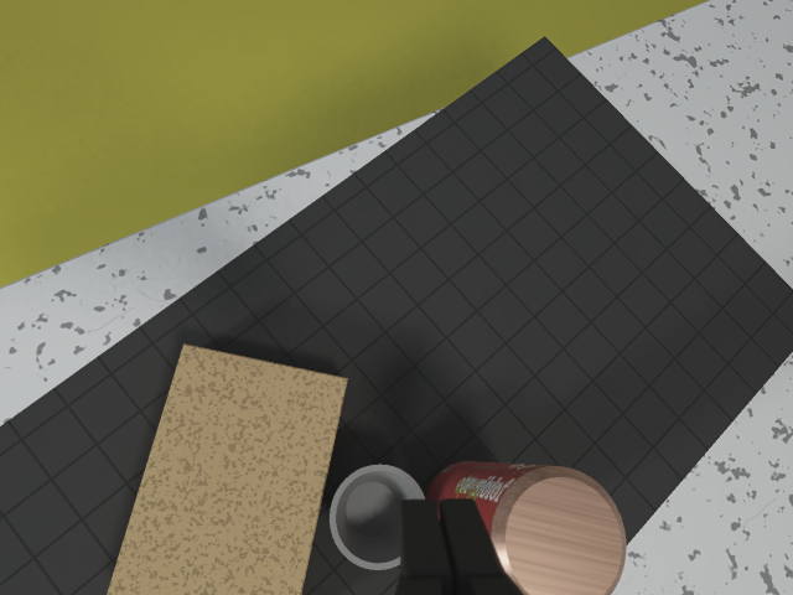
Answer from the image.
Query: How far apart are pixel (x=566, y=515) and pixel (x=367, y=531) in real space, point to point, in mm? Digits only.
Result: 143
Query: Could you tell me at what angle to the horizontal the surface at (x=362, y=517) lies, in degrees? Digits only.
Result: 0
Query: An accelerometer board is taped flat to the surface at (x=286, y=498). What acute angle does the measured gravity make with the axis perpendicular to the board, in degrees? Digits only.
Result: 0
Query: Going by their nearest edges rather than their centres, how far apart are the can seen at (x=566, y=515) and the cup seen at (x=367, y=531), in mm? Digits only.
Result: 6
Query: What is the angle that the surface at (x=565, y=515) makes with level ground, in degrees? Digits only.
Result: 0
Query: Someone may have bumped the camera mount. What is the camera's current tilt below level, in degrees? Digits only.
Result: 72
